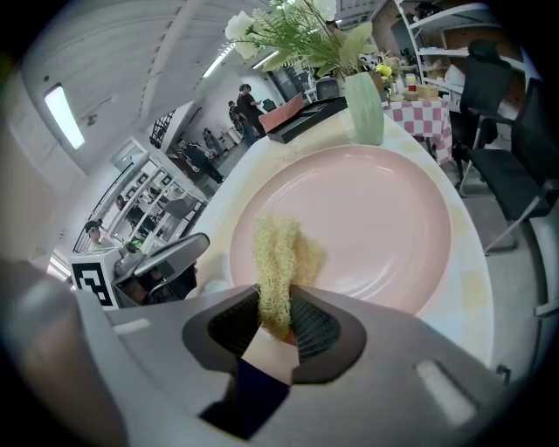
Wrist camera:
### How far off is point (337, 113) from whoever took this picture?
Approx. 0.372 metres

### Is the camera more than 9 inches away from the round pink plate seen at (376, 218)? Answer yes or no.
No

